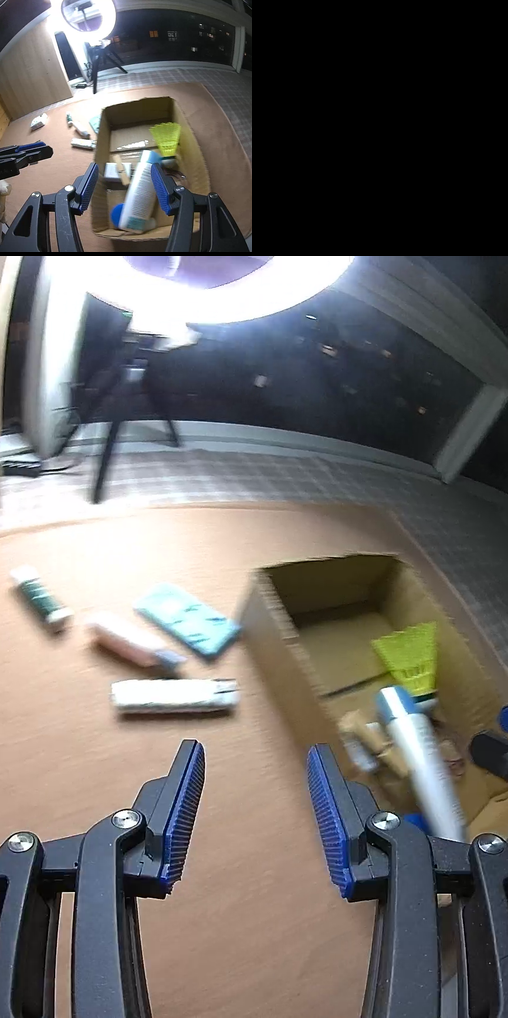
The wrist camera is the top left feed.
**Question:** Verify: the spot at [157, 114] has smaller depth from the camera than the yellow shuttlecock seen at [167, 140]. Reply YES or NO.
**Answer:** NO

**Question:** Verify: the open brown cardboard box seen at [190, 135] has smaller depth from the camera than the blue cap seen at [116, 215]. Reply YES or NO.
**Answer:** NO

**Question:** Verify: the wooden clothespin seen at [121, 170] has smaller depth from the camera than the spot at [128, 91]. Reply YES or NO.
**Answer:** YES

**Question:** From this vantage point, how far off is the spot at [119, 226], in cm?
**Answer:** Looks like 12 centimetres.

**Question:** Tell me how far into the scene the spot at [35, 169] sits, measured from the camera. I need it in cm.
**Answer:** It's 27 centimetres away.

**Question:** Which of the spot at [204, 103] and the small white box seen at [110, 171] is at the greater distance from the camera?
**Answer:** The spot at [204, 103], I'd say.

